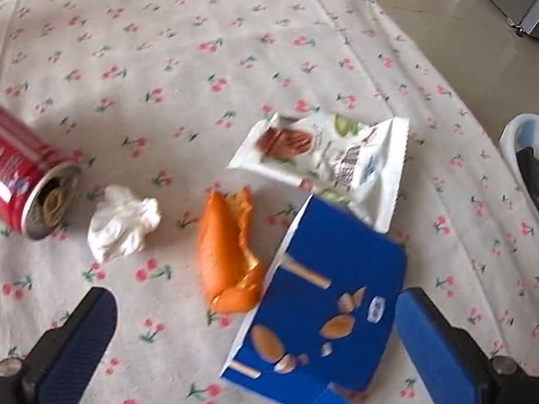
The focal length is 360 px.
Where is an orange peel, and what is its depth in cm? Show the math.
Position in the image: (229, 270)
Opposite edges: (197, 257), (249, 248)
Apparent span = √((249 - 197)² + (257 - 248)²) = 53 px
True span ≈ 2.6 cm
Distance from the camera = focal length × true span / apparent span = 360 × 2.6 / 53 = 17.7 cm
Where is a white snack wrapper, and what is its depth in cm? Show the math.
Position in the image: (348, 163)
Opposite edges: (264, 120), (400, 178)
Apparent span = √((400 - 264)² + (178 - 120)²) = 148 px
True span ≈ 9.2 cm
Distance from the camera = focal length × true span / apparent span = 360 × 9.2 / 148 = 22.4 cm
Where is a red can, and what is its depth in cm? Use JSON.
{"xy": [16, 173], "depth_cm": 14.0}
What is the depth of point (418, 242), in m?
0.208
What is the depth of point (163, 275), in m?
0.178
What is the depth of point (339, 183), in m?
0.207
